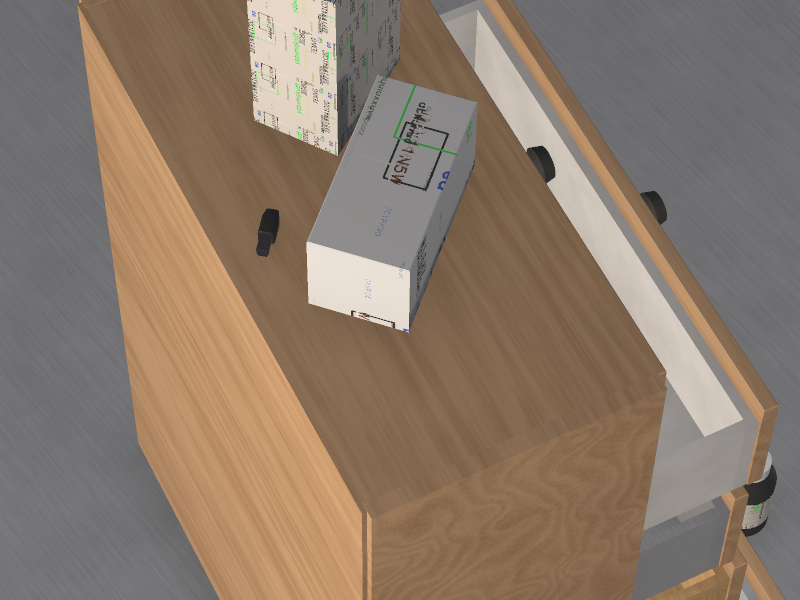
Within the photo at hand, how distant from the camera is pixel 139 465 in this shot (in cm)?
250.2

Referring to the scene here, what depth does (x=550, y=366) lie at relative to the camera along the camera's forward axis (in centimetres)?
184.4

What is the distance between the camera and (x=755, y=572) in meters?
2.32

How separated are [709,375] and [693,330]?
3.4cm

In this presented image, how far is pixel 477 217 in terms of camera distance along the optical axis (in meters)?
1.90

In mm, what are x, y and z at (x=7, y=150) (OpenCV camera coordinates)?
(-360, -137, 2676)

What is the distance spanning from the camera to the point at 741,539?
233.6 cm

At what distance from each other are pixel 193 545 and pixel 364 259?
2.325ft

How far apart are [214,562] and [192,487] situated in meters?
0.08

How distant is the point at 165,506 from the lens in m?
2.48

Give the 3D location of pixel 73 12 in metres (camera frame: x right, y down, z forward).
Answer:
(-0.309, -0.272, 2.761)

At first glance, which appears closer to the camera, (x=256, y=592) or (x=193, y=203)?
(x=193, y=203)

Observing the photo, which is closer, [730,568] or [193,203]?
[193,203]

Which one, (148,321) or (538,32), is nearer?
(148,321)

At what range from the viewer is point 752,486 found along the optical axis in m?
2.41

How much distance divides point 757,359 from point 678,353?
505 mm

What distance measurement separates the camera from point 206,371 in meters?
2.08
